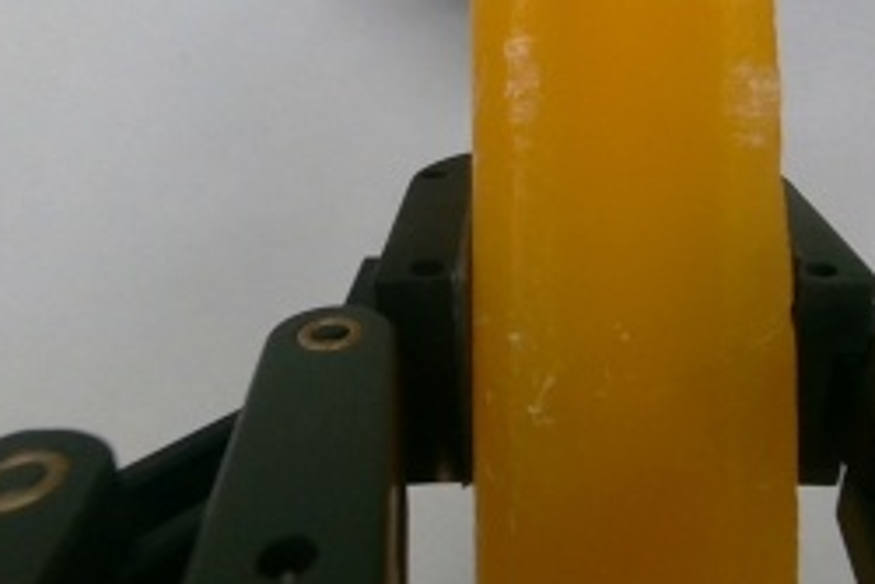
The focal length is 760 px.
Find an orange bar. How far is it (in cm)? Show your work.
Pixel: (628, 218)
Edge pixels: (474, 237), (785, 237)
Size in pixels = 785 − 474 = 311 px
Physical size ≈ 3.2 cm
Distance = focal length × physical size / size in pixels = 760 × 3.2 / 311 = 7.8 cm
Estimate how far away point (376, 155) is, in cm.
24.9
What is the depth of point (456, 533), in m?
0.215
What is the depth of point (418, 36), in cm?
26.1
